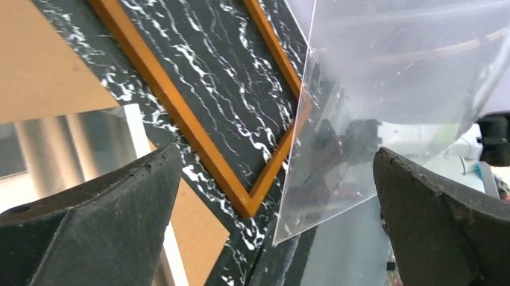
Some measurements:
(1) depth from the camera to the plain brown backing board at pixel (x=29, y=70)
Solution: 12.2 inches
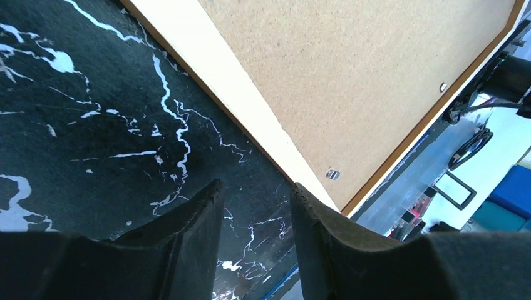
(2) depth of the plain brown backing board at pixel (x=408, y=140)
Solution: 12.6 inches
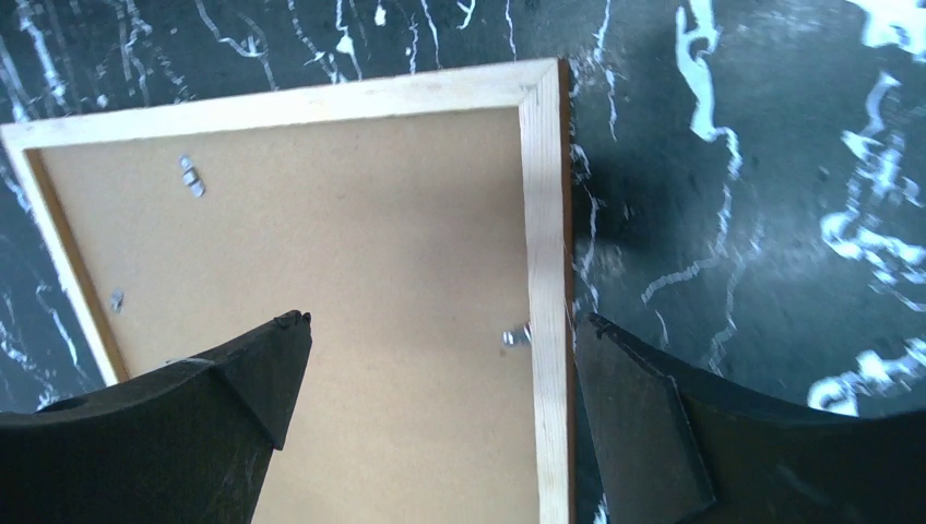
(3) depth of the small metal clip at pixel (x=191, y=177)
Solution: 10.4 inches
